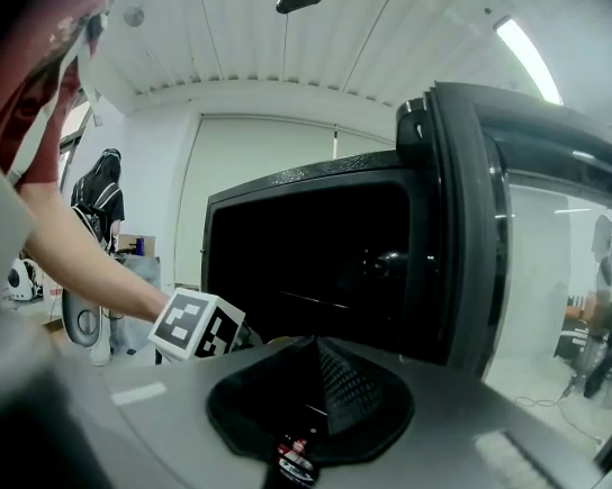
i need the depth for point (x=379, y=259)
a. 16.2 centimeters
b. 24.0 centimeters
a.
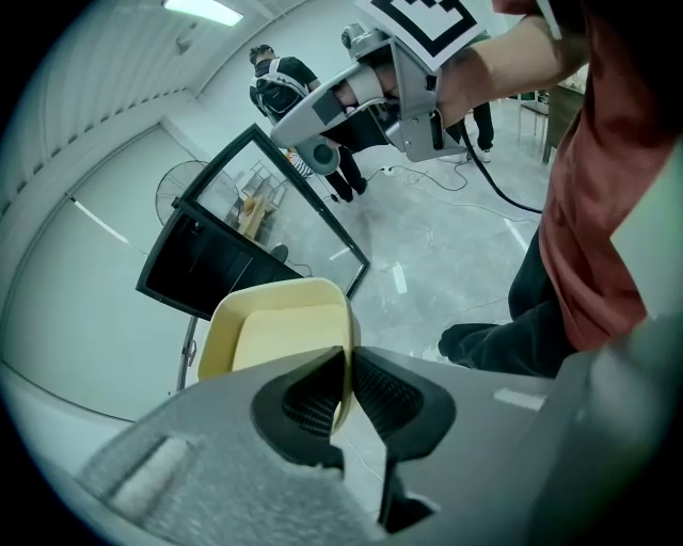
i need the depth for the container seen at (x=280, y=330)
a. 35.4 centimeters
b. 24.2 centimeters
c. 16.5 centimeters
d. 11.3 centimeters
c.
